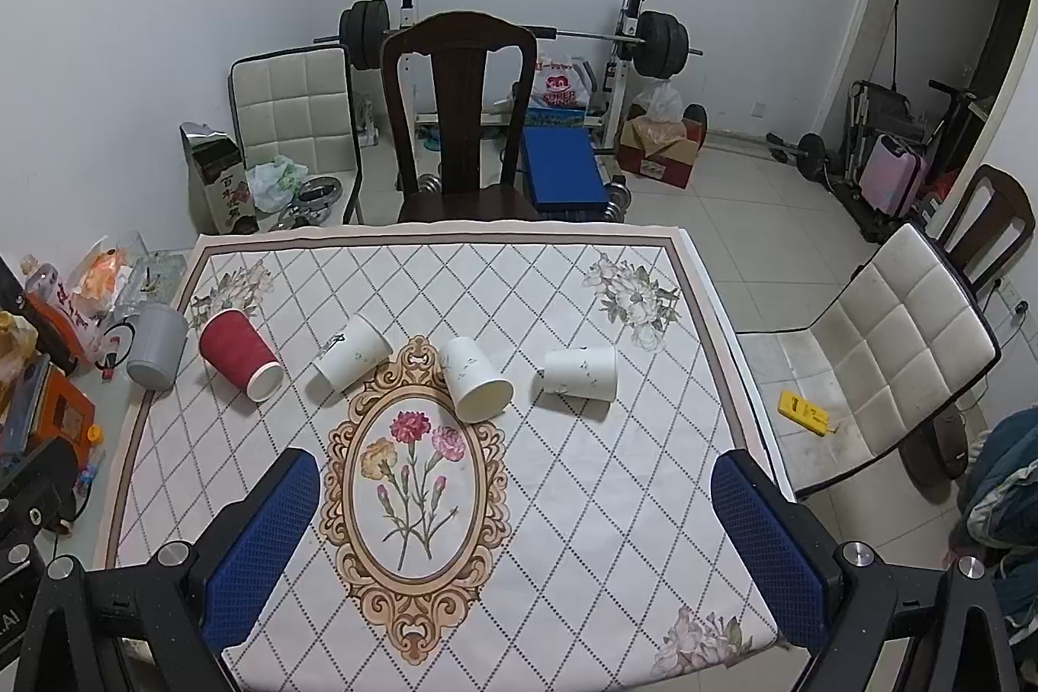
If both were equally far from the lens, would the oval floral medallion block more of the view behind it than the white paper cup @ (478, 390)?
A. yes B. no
A
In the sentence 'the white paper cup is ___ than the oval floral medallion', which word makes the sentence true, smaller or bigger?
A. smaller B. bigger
A
